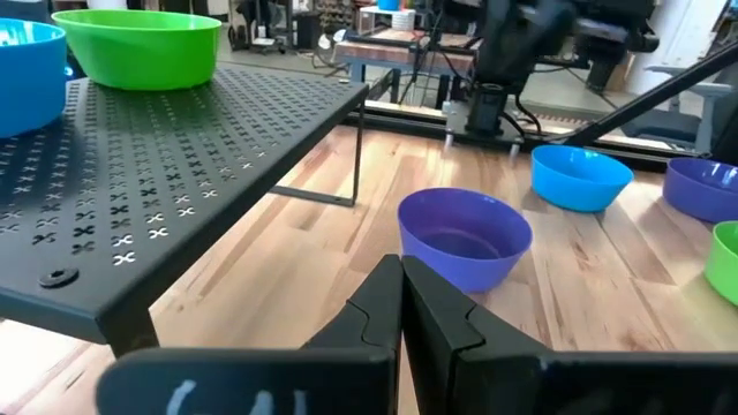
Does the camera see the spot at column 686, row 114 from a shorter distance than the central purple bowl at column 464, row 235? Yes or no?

no

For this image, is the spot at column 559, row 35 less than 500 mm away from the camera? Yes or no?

yes

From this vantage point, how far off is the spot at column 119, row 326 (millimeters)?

around 115 mm

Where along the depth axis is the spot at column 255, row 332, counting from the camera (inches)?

around 10.8 in

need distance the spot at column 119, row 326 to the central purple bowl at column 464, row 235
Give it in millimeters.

around 331 mm

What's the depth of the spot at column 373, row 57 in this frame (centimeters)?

around 156.1 cm

